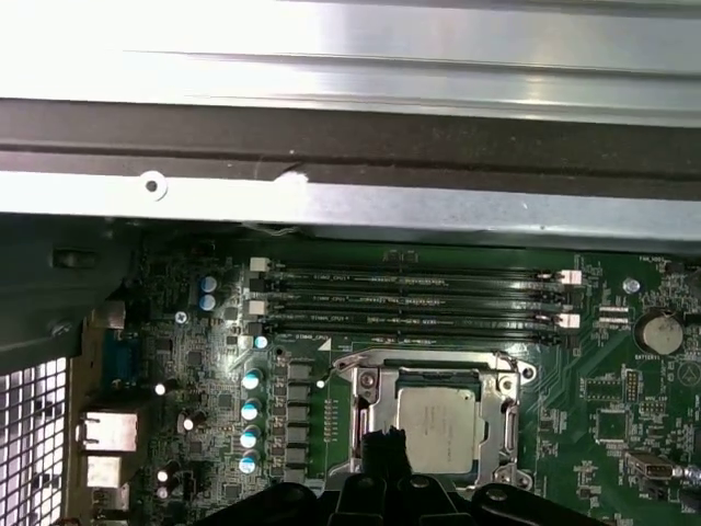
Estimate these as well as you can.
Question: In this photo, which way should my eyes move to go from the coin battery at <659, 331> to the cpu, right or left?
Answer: left

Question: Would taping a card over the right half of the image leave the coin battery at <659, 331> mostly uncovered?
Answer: no

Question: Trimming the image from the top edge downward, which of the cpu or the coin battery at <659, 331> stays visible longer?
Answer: the cpu

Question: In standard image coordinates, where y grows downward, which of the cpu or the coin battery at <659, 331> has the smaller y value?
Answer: the coin battery

